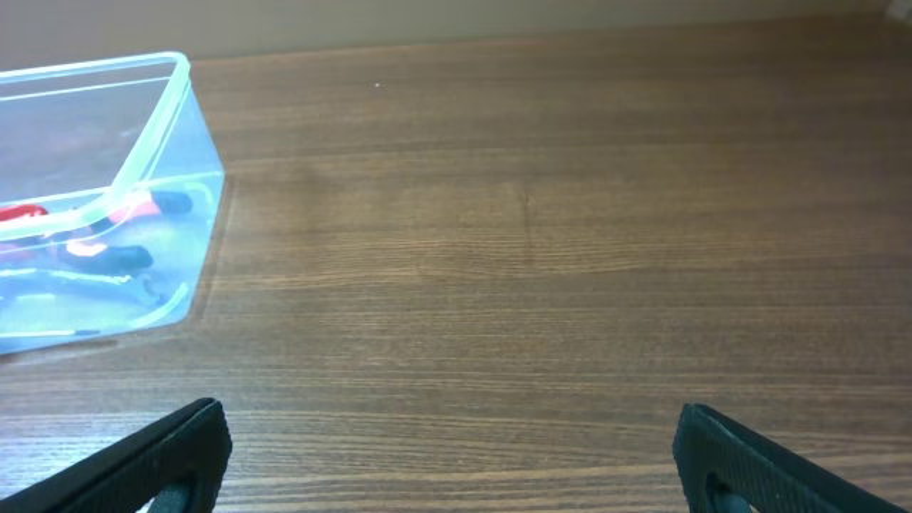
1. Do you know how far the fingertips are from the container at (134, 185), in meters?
0.220
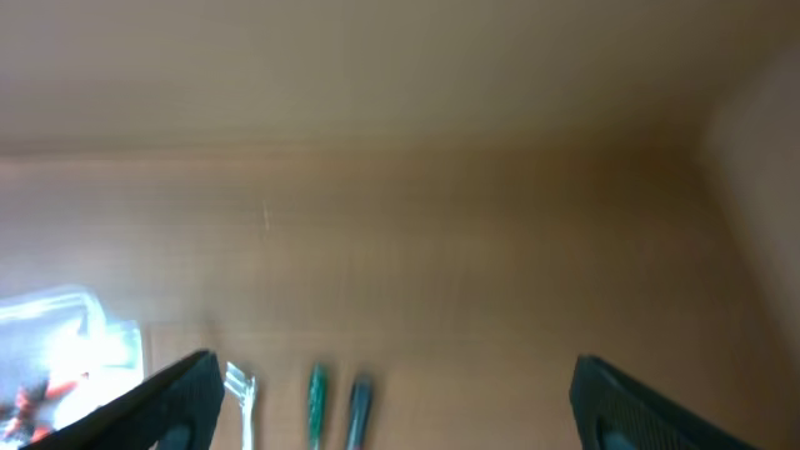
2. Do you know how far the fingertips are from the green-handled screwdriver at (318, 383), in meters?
0.341
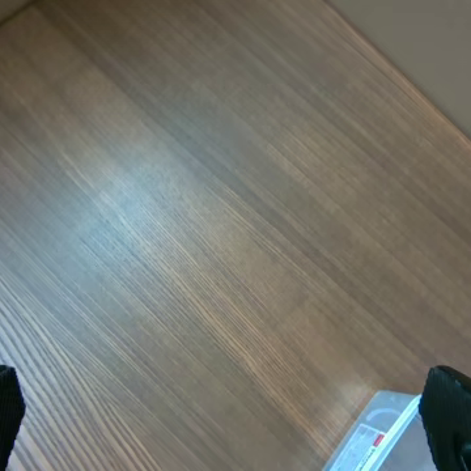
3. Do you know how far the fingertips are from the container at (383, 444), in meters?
0.309
